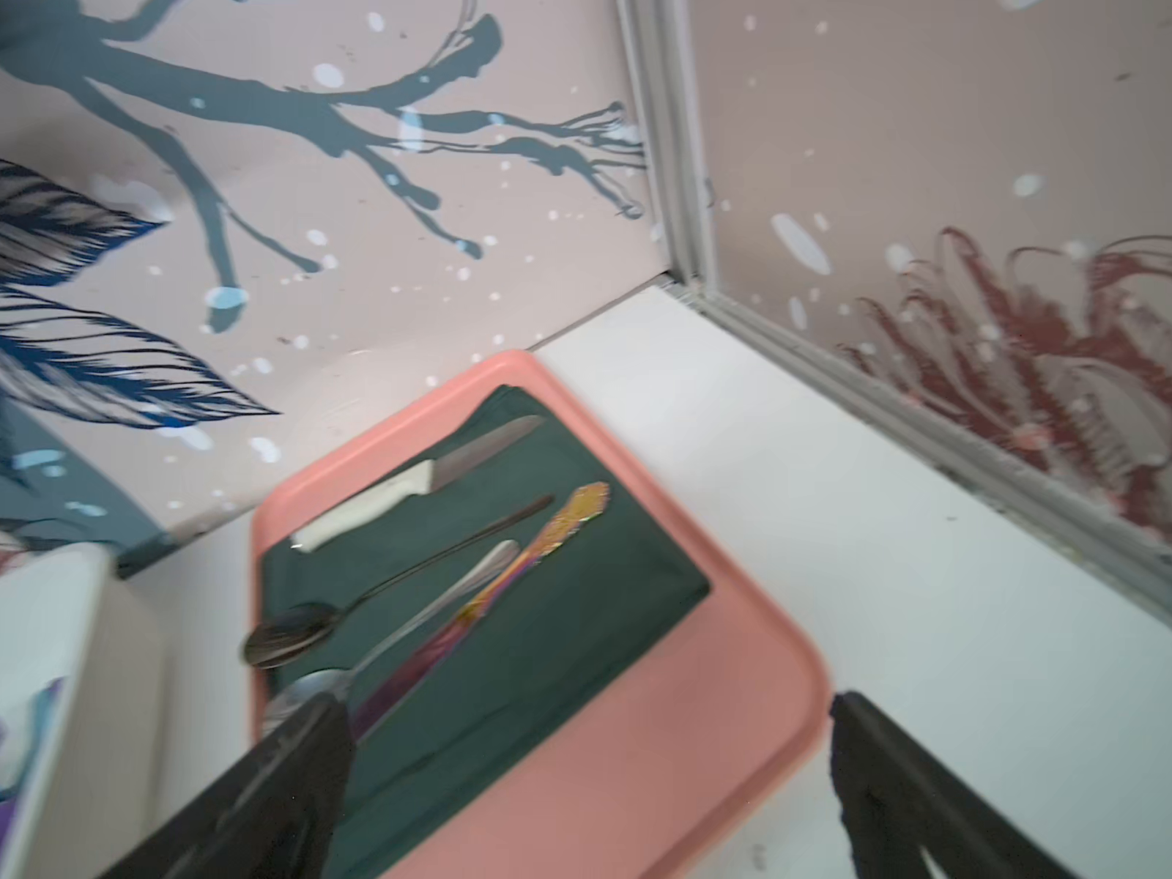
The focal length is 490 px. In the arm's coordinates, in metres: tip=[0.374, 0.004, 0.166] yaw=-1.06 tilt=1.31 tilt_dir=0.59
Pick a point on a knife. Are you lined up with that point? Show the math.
Knife: at (408, 487)
Spot straight below the gripper: (684, 874)
Gap right in the picture ≈ -0.182 m
Gap up in the picture ≈ 0.222 m
Picture right, in the arm's axes = (cos(yaw), sin(yaw)) = (cos(-1.06), sin(-1.06)) = (0.489, -0.872)
Picture up, in the arm's axes = (-sin(yaw), cos(yaw)) = (0.872, 0.489)
Move = gap right × picture right + gap up × picture up = -0.182 × (0.489, -0.872) + 0.222 × (0.872, 0.489) = (0.105, 0.267) m
New position = tip + move = (0.374, 0.004) + (0.105, 0.267) = (0.479, 0.271) m
Length of the move = √(0.105² + 0.267²) = 0.287 m
Lined up (within 0.02 m)? 0.287 ≥ 0.02, so no
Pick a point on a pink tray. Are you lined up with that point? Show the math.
Pink tray: at (675, 730)
Spot straight below the gripper: (684, 874)
Gap right in the picture ≈ 0.002 m
Gap up in the picture ≈ 0.049 m
Picture right, in the arm's axes = (cos(yaw), sin(yaw)) = (cos(-1.06), sin(-1.06)) = (0.489, -0.872)
Picture up, in the arm's axes = (-sin(yaw), cos(yaw)) = (0.872, 0.489)
Move = gap right × picture right + gap up × picture up = 0.002 × (0.489, -0.872) + 0.049 × (0.872, 0.489) = (0.044, 0.022) m
New position = tip + move = (0.374, 0.004) + (0.044, 0.022) = (0.418, 0.026) m
Length of the move = √(0.044² + 0.022²) = 0.049 m
Lined up (within 0.02 m)? 0.049 ≥ 0.02, so no
